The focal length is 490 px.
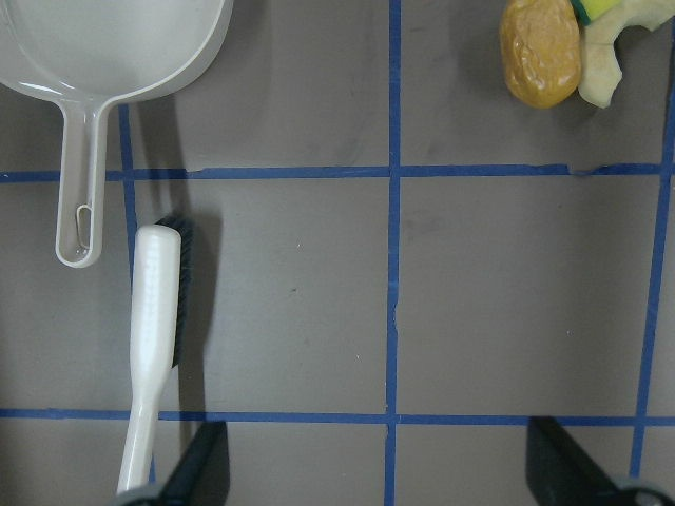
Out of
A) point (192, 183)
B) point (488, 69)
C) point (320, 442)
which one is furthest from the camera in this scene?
point (320, 442)

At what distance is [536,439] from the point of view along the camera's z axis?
0.129 metres

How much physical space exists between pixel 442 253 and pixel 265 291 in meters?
0.167

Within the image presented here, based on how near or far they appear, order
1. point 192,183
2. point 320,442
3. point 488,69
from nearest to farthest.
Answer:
point 488,69, point 192,183, point 320,442

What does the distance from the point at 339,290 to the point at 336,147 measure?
0.130 meters

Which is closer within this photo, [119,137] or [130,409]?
[119,137]

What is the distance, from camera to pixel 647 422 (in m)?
0.459

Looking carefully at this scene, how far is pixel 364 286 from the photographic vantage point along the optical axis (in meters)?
0.452

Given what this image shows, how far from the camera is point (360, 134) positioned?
43.2 centimetres

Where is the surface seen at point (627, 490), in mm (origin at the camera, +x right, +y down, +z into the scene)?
(58, 48, 99)

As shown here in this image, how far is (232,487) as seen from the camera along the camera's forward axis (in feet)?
1.601

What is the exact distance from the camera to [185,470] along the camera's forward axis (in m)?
0.112

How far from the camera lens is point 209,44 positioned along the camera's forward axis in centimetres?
38.0

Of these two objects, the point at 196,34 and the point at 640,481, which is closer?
the point at 196,34

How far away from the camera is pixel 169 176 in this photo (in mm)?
447

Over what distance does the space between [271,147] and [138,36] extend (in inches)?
5.89

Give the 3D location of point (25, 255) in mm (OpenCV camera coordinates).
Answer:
(-298, 1, 464)

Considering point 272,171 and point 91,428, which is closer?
point 272,171

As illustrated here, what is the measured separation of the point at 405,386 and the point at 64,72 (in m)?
0.423

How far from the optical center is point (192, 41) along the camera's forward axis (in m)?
0.423

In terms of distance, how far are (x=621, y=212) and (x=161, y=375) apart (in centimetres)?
42.4

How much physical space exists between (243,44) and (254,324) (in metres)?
0.252

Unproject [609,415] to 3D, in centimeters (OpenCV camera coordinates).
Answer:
(25.5, 15.2, 45.9)
